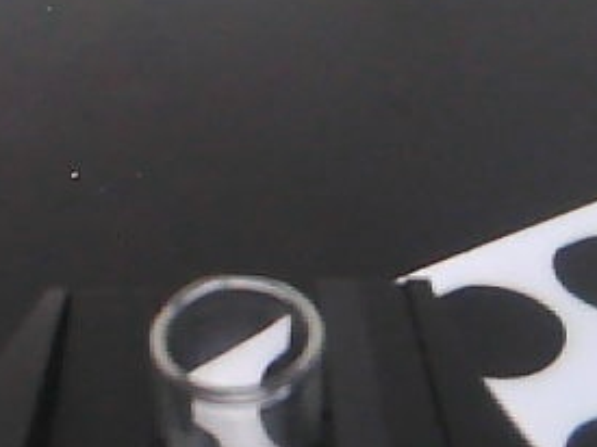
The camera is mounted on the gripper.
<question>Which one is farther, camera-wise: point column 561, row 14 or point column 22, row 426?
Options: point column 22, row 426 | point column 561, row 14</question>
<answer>point column 561, row 14</answer>
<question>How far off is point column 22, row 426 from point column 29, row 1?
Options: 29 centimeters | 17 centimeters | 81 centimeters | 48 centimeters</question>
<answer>48 centimeters</answer>
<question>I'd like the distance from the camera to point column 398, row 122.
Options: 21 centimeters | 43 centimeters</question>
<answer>43 centimeters</answer>
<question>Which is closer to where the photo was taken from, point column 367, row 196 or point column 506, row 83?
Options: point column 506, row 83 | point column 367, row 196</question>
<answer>point column 367, row 196</answer>
